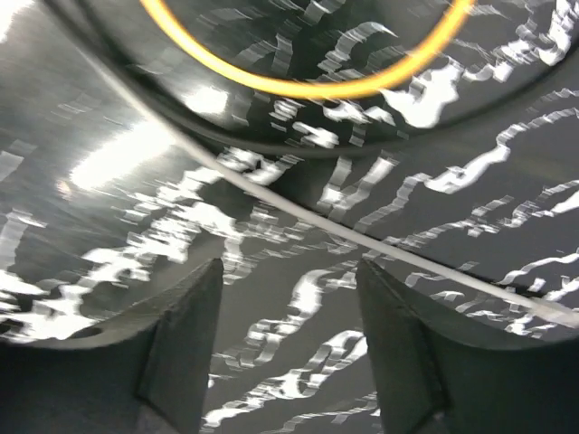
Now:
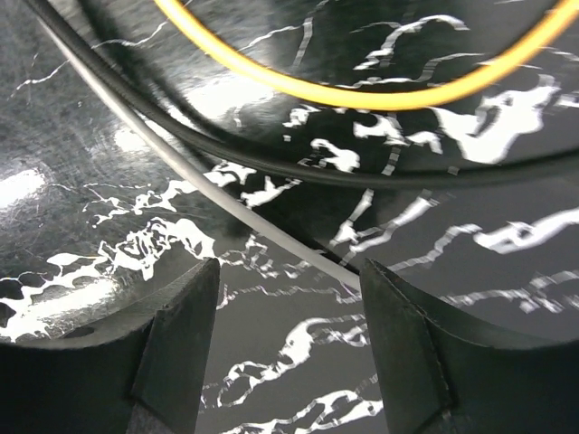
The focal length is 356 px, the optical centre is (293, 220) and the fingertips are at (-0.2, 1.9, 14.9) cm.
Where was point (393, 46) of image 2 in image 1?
[342, 47]
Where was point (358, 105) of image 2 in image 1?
[324, 93]
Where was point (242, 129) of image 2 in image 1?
[238, 122]
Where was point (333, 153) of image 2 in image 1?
[310, 132]
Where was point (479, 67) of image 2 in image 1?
[404, 56]
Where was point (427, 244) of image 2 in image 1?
[391, 194]
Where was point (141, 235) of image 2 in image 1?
[163, 221]
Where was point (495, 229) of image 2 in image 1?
[438, 174]
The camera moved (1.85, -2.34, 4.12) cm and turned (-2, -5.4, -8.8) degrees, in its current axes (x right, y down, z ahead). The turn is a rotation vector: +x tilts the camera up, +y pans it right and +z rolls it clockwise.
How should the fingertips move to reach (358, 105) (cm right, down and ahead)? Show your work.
In image 1: (324, 93)
Lens distortion: small
Corrected for the turn = (324, 93) rotated by (2, 5.4, 8.8) degrees = (379, 86)
Shift in x = 379 - 358 = 21 px
Pixels from centre = 379 - 293 = 86 px
Depth = (focal length * move right - pixels from centre * move ahead) / shift = (356 * 1.85 - 86 * 4.12) / 21 = (658.6 - 354.32) / 21 = 304.28 / 21 = 14.5 cm
Right of the camera = (x - centre x) * depth / focal length = (358 - 293) * 14.5 / 356 = 2.6 cm
Down from the camera = (y - centre y) * depth / focal length = (105 - 220) * 14.5 / 356 = -4.7 cm
From the fingertips = (right, down, depth) - fingertips = (2.6, -4.7, 14.5) - (-0.2, 1.9, 14.9) = (2.8, -6.6, -0.4) cm
Between the fingers? no
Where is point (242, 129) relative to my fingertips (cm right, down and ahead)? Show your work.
In image 1: (238, 122)
Lens distortion: small
Corrected for the turn = (238, 122) rotated by (2, 5.4, 8.8) degrees = (288, 105)
Shift in x = 288 - 242 = 46 px
Pixels from centre = 288 - 293 = -5 px
Depth = (focal length * move right - pixels from centre * move ahead) / shift = (356 * 1.85 - (-5) * 4.12) / 46 = (658.6 - (-20.6)) / 46 = 679.2 / 46 = 14.8 cm
Right of the camera = (x - centre x) * depth / focal length = (242 - 293) * 14.8 / 356 = -2.1 cm
Down from the camera = (y - centre y) * depth / focal length = (129 - 220) * 14.8 / 356 = -3.8 cm
From the fingertips = (right, down, depth) - fingertips = (-2.1, -3.8, 14.8) - (-0.2, 1.9, 14.9) = (-1.9, -5.7, -0.1) cm
Between the fingers? no
